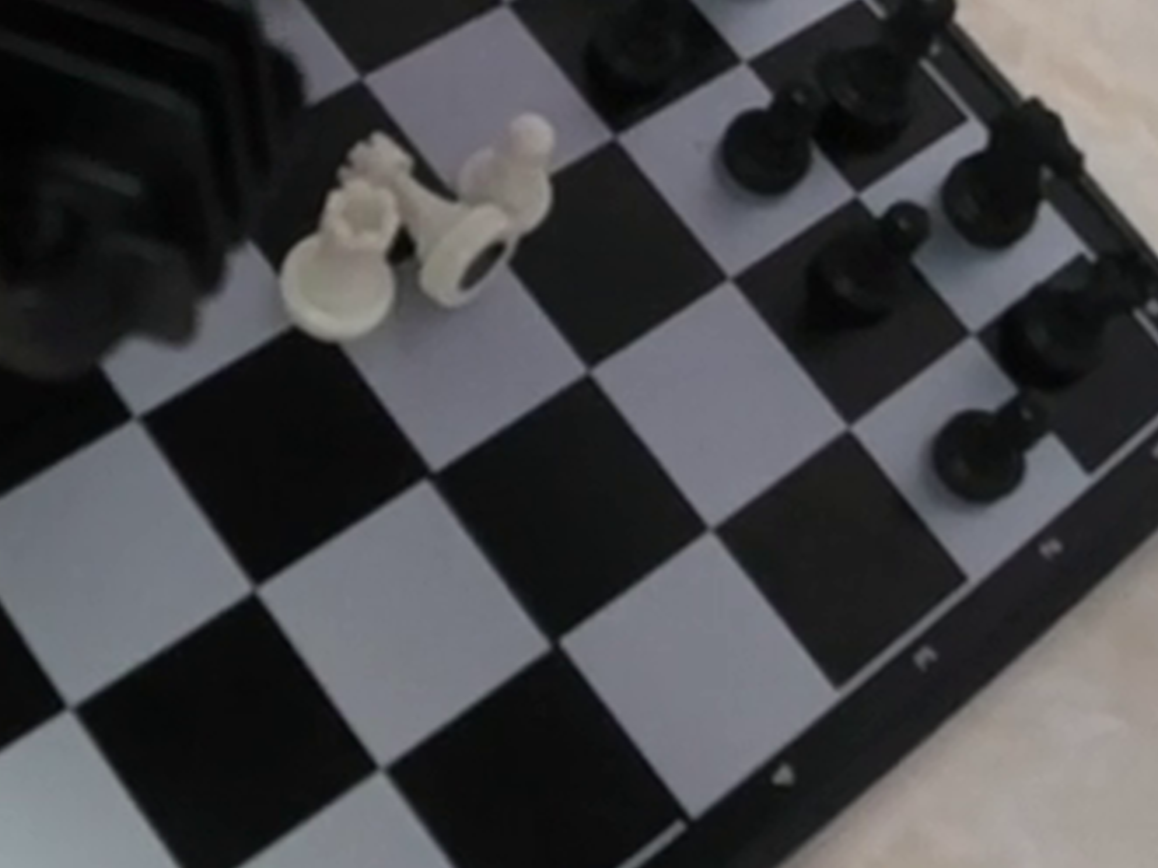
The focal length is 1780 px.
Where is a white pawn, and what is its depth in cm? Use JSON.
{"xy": [337, 278], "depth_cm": 26.8}
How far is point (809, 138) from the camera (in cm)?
30.5
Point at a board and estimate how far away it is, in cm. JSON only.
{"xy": [337, 705], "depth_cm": 25.0}
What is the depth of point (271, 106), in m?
0.133
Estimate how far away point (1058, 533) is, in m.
0.289
